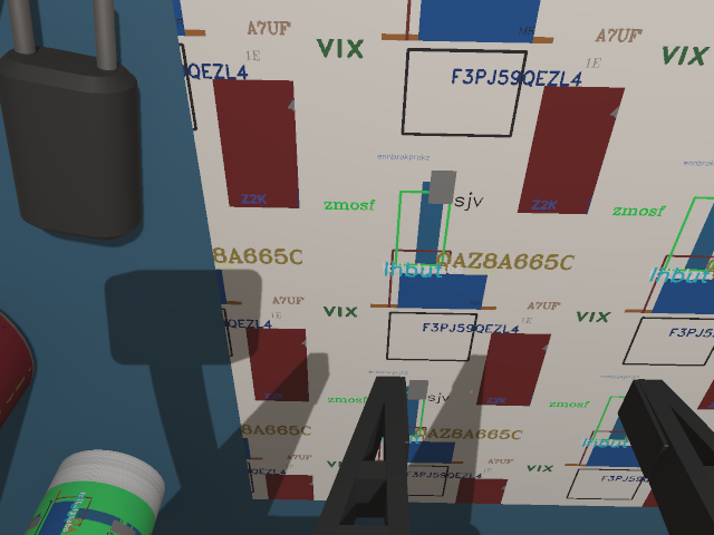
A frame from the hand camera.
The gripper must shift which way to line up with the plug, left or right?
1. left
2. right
1
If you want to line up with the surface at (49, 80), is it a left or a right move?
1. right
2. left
2
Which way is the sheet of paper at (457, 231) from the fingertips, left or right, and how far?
left 0.3 cm
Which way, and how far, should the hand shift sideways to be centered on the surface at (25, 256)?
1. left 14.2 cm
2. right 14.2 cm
1
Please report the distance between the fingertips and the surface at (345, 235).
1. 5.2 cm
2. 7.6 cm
2
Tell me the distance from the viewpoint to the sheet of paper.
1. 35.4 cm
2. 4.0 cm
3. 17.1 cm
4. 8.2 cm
3
